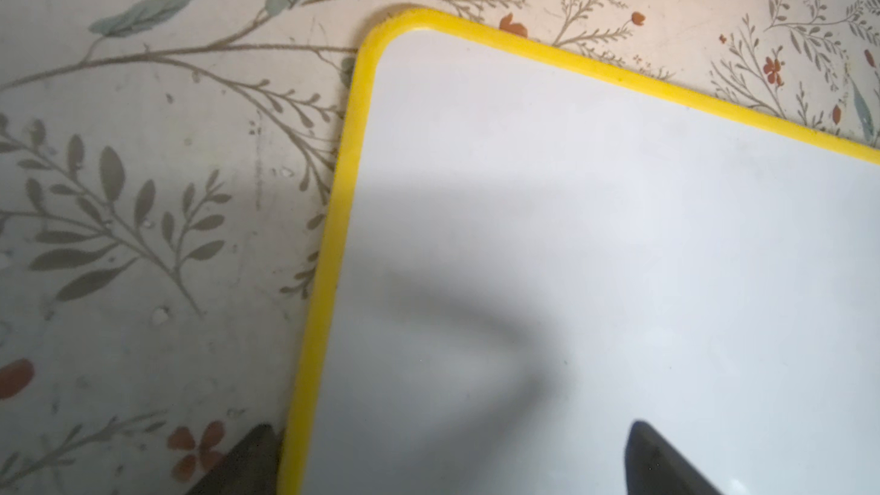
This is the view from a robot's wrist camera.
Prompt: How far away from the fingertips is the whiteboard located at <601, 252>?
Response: 2.8in.

